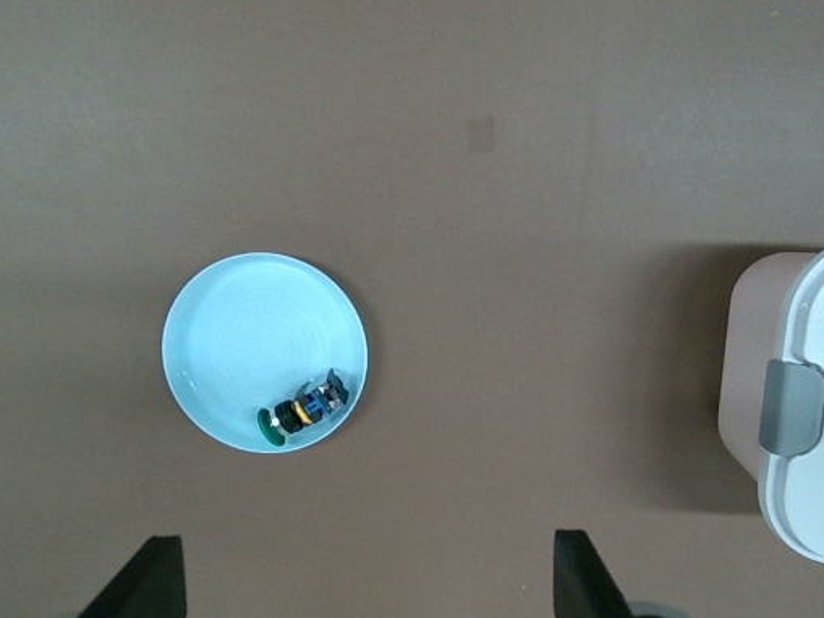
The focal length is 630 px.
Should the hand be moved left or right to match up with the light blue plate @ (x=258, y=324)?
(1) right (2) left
(2)

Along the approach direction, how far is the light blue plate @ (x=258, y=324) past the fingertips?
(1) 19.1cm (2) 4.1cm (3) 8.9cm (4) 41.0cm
(4)

